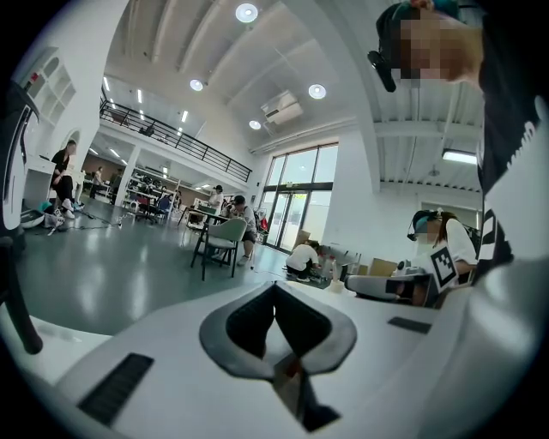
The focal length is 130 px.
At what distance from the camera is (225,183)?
5830mm

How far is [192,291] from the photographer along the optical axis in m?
1.014

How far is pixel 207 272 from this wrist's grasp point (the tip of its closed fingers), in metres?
1.788

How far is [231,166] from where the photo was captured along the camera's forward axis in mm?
5970

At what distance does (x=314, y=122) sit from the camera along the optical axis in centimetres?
412.9

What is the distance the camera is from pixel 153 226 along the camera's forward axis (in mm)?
2541

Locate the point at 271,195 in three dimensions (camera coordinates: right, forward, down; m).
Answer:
(-0.089, 5.685, -1.039)

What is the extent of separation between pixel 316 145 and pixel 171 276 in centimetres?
563.1

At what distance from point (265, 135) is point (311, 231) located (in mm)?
5211

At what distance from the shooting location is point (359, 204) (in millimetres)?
2948

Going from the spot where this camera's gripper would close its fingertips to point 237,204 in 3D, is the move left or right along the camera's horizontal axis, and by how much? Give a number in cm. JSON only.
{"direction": "left", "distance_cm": 64.8}

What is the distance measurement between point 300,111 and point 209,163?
421.9 centimetres

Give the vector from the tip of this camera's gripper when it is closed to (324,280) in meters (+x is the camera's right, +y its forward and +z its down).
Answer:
(1.048, 2.314, 1.239)

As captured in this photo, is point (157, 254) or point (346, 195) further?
point (346, 195)

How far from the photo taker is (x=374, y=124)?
50.79 inches

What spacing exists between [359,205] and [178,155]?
6.392 metres

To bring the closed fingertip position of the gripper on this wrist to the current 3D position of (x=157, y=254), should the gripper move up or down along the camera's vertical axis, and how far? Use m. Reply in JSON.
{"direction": "down", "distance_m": 0.444}

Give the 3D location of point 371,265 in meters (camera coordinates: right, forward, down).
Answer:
(2.120, 2.341, 1.025)

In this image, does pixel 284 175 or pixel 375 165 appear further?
pixel 284 175

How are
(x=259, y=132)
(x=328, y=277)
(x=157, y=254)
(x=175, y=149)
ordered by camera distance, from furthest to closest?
(x=259, y=132) → (x=175, y=149) → (x=328, y=277) → (x=157, y=254)

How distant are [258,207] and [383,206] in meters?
4.744

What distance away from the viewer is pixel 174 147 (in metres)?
4.077

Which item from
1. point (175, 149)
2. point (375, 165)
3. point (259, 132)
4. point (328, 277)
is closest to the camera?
point (375, 165)

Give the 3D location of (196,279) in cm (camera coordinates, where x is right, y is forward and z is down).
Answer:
(-86.3, 124.0, 68.8)

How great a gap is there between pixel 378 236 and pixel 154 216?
6.474m

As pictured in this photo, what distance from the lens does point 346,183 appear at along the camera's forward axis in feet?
10.771

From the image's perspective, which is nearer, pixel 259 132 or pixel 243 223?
pixel 243 223
